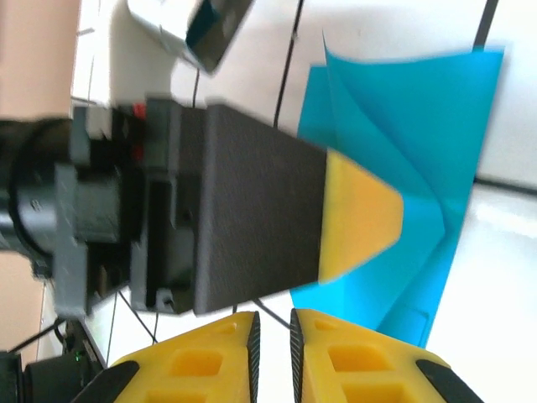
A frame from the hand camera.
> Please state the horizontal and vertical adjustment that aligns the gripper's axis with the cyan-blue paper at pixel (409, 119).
57 millimeters right, then 43 millimeters up.
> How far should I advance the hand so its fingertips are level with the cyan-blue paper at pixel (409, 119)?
72 millimeters.
